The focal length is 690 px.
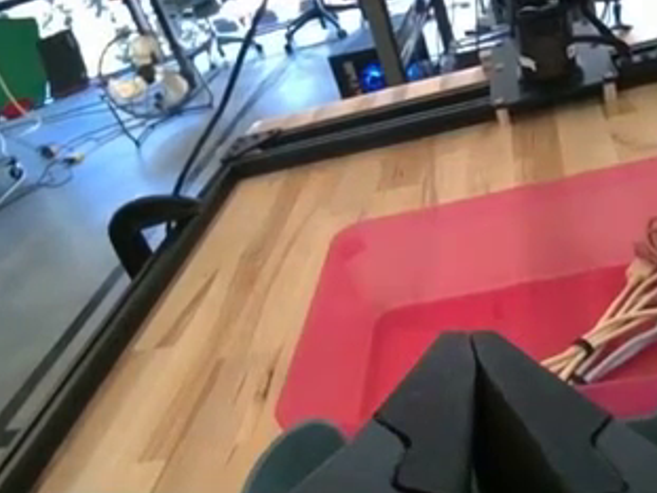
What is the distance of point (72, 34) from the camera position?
512.9cm

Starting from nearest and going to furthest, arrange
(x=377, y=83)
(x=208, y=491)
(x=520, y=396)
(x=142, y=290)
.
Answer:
(x=520, y=396) < (x=208, y=491) < (x=142, y=290) < (x=377, y=83)

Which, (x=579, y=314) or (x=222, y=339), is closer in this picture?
(x=579, y=314)

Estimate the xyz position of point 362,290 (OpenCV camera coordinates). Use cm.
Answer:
(2.5, 3.1, 48.1)

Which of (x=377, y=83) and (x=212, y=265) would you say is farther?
(x=377, y=83)

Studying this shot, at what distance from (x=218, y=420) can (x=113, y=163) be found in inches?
172.70

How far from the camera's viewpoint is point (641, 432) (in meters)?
0.27

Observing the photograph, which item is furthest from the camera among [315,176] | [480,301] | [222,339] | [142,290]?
[315,176]

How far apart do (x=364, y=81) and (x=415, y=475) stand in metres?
2.76

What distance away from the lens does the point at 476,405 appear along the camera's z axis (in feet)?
0.27

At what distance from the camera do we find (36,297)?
320.6 cm

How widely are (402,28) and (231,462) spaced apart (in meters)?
2.06

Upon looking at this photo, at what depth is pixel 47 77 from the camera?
209.10 inches

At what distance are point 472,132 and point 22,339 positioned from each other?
260.2cm

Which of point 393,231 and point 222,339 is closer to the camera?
point 393,231

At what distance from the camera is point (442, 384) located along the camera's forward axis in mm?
84

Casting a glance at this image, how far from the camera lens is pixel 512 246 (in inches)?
18.18

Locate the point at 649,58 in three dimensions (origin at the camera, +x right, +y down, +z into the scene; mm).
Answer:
(323, -190, 654)

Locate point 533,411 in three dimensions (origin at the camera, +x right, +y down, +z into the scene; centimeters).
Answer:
(2.3, 1.8, 7.4)

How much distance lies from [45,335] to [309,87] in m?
1.79

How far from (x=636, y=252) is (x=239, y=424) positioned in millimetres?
278

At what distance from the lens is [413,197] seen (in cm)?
63.0

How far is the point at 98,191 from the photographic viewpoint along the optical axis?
4.22 meters
